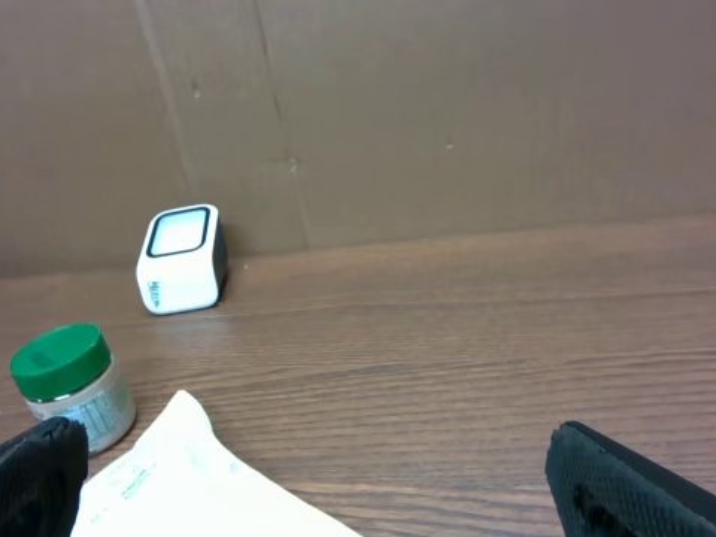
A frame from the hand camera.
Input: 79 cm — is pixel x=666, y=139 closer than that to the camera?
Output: Yes.
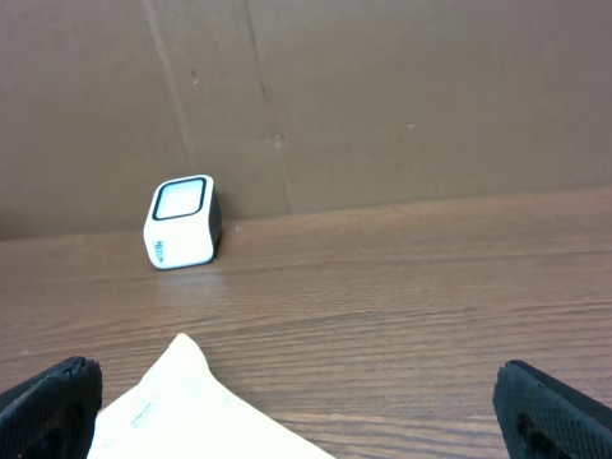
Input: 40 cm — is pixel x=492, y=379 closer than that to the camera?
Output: Yes.
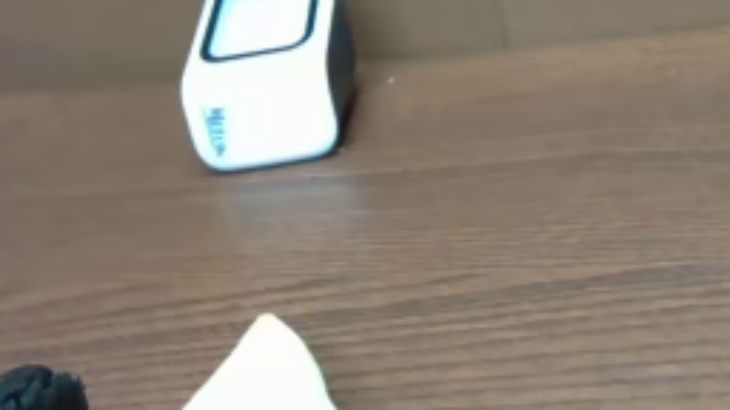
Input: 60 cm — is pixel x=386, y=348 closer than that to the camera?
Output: Yes.
